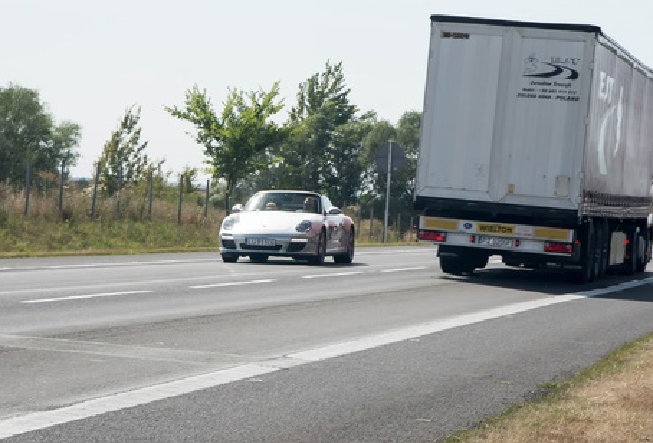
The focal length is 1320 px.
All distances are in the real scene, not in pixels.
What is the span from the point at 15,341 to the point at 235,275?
34.4 ft

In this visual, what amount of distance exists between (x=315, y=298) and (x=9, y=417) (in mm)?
9772

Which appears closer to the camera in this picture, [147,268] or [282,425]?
[282,425]

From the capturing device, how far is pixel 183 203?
41.5 metres

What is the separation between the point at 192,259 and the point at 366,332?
14.3 meters

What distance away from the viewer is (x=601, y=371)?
32.8 feet

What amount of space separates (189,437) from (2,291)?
9641mm

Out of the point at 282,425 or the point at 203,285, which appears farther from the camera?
the point at 203,285

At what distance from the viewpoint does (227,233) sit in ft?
82.2

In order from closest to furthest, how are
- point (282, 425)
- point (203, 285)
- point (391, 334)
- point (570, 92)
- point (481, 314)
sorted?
point (282, 425) → point (391, 334) → point (481, 314) → point (203, 285) → point (570, 92)

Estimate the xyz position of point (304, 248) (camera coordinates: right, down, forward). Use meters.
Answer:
(-0.42, 0.51, 25.08)

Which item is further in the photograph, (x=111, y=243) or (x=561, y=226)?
(x=111, y=243)

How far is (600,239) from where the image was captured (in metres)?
24.2

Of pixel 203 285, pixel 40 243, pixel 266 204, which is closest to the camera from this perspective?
pixel 203 285

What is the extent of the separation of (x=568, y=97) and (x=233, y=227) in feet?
23.5

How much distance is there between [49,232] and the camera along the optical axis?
32.5m

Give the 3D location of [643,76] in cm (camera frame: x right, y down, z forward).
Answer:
(652, -297, 2726)

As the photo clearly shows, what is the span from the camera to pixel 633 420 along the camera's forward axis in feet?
24.3

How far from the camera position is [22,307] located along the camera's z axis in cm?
1360

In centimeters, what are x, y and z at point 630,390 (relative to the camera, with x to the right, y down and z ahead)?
(199, 111, 869)

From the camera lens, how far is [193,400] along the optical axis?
25.4ft

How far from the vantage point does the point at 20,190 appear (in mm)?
33437

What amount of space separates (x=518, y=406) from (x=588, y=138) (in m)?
14.0
